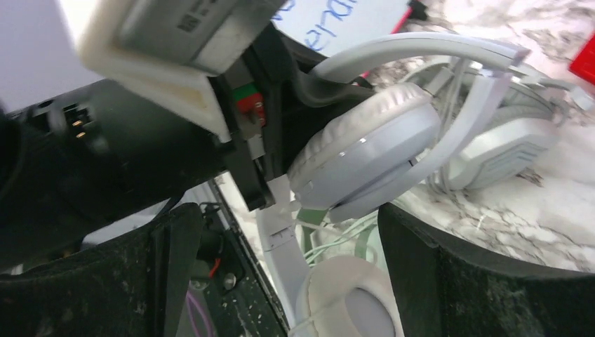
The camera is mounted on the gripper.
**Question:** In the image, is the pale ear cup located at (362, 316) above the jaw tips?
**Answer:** no

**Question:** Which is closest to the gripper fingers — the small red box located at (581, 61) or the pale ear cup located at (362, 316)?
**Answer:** pale ear cup

